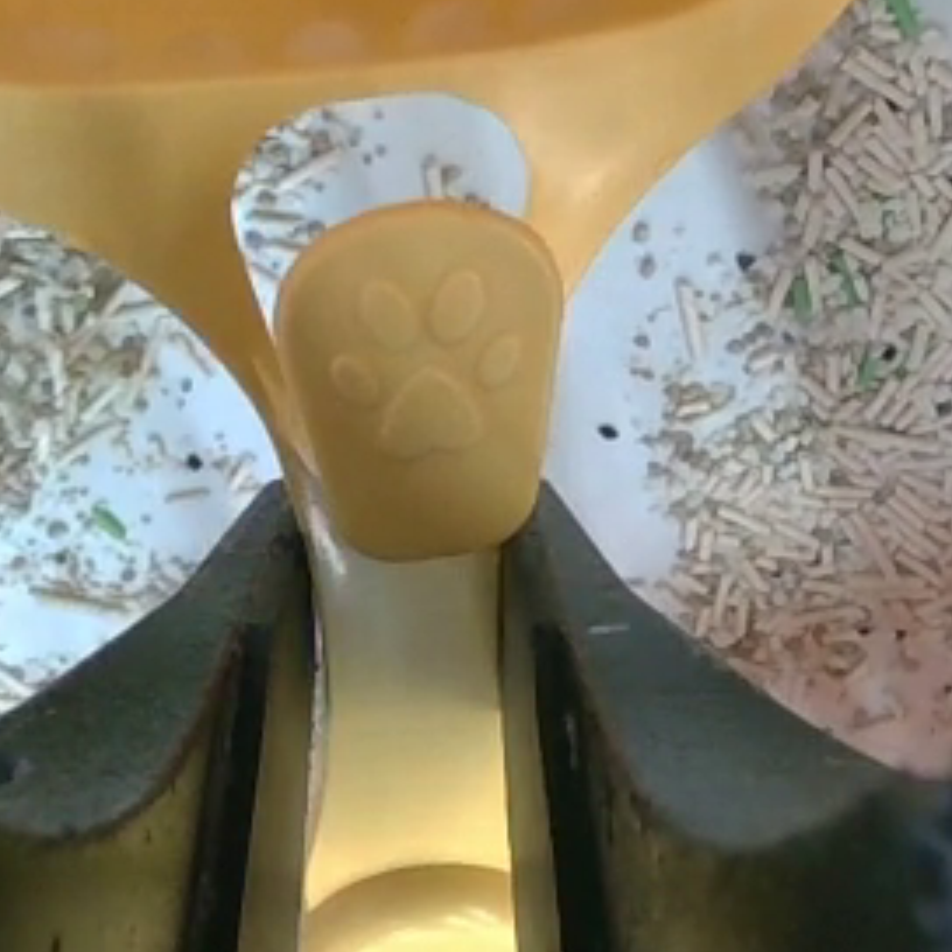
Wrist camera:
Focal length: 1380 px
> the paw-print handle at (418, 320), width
2.2 cm
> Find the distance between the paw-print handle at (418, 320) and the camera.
11.4 cm
